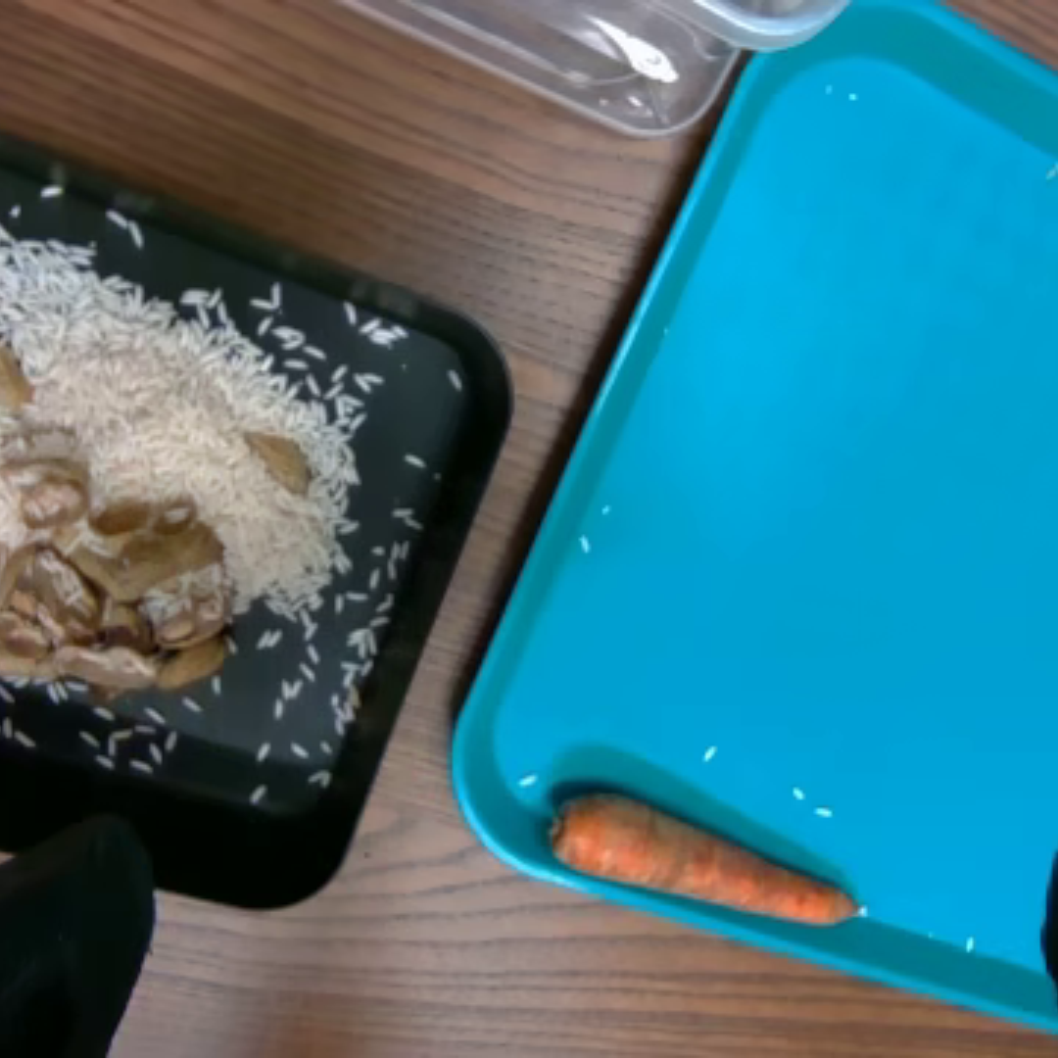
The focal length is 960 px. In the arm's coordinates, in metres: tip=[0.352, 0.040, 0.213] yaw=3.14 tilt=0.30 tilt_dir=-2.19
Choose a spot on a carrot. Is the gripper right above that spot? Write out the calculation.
Carrot: pixel (621, 841)
Spot straight below the gripper: (479, 501)
Gap right in the image ≈ 0.043 m
Gap up in the image ≈ -0.114 m
Image right, in the arm's axes = (cos(yaw), sin(yaw)) = (cos(3.14), sin(3.14)) = (-1.000, 0.002)
Image up, in the arm's axes = (-sin(yaw), cos(yaw)) = (-0.002, -1.000)
Move = gap right * image right + gap up * image up = 0.043 * (-1.000, 0.002) + (-0.114) * (-0.002, -1.000) = (-0.043, 0.114) m
Goal = tip + move = (0.352, 0.040) + (-0.043, 0.114) = (0.309, 0.154) m
Distance to move = sqrt((-0.043)^2 + 0.114^2) = 0.122 m
Lined up (within 0.02 m)? 0.122 >= 0.02, so no
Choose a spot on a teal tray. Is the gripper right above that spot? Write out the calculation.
Teal tray: pixel (1033, 556)
Spot straight below the gripper: (479, 501)
Gap right in the image ≈ 0.196 m
Gap up in the image ≈ -0.027 m
Image right, in the arm's axes = (cos(yaw), sin(yaw)) = (cos(3.14), sin(3.14)) = (-1.000, 0.002)
Image up, in the arm's axes = (-sin(yaw), cos(yaw)) = (-0.002, -1.000)
Move = gap right * image right + gap up * image up = 0.196 * (-1.000, 0.002) + (-0.027) * (-0.002, -1.000) = (-0.196, 0.027) m
Goal = tip + move = (0.352, 0.040) + (-0.196, 0.027) = (0.156, 0.067) m
Distance to move = sqrt((-0.196)^2 + 0.027^2) = 0.198 m
Lined up (within 0.02 m)? 0.198 >= 0.02, so no
